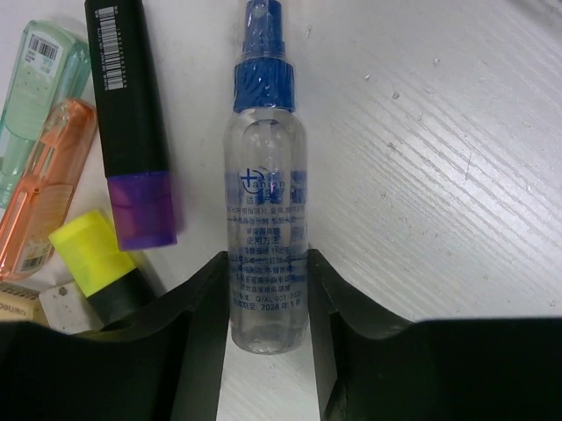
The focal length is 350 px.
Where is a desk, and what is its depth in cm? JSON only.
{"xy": [457, 175], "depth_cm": 13.8}
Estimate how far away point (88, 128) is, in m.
0.149
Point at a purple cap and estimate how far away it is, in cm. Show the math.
Pixel: (142, 211)
Endpoints: (137, 173), (146, 247)
Size in the image = √((146 − 137)² + (247 − 173)²) = 75 px
True size ≈ 3.1 cm
Depth = focal length × true size ÷ size in the image = 350 × 3.1 ÷ 75 = 14.5 cm
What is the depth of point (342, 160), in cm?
14.4
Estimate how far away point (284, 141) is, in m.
0.127
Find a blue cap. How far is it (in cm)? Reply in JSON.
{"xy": [264, 84], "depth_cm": 12.6}
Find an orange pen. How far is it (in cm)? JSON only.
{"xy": [44, 194], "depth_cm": 14.4}
